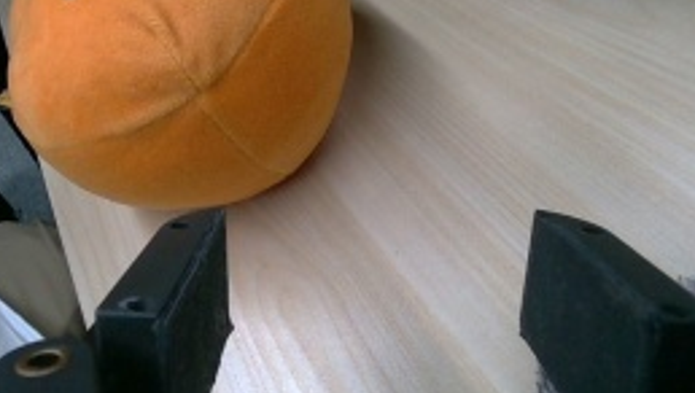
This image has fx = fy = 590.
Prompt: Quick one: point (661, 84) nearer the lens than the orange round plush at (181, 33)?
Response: no

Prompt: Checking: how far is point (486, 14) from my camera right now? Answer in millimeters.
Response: 242 millimeters

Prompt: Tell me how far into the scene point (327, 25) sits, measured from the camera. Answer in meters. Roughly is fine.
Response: 0.18 meters

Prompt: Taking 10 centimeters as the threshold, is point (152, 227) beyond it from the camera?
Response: yes

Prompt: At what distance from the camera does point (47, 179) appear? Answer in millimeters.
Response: 269 millimeters

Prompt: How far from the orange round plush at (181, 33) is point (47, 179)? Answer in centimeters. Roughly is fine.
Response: 16 centimeters

